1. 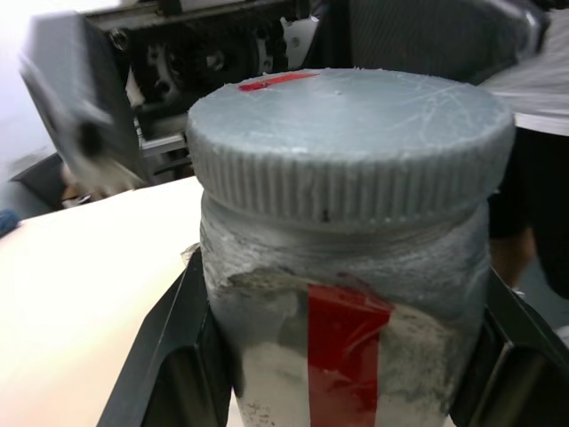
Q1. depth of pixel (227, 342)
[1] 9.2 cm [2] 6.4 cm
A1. [2] 6.4 cm

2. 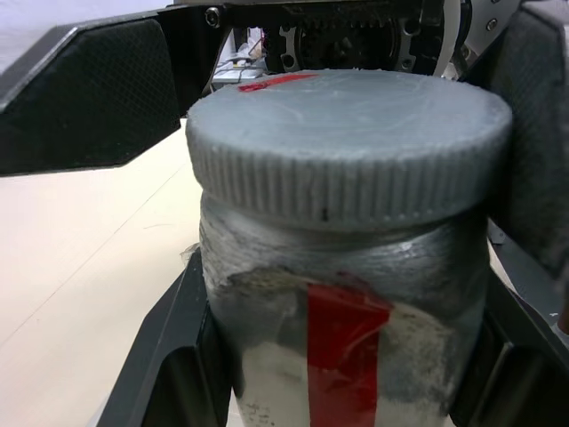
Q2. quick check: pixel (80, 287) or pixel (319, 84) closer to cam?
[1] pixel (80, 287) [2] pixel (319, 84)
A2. [2] pixel (319, 84)

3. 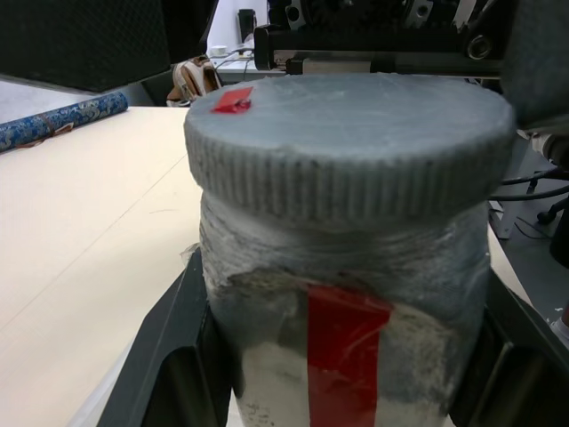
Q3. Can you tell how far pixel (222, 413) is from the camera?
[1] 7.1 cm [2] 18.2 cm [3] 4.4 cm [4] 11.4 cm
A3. [1] 7.1 cm

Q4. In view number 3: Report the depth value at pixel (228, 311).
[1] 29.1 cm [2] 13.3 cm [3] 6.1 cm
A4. [3] 6.1 cm

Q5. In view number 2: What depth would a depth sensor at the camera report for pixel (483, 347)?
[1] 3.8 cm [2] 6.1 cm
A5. [2] 6.1 cm

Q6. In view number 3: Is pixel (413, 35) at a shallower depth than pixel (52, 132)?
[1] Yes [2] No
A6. [1] Yes

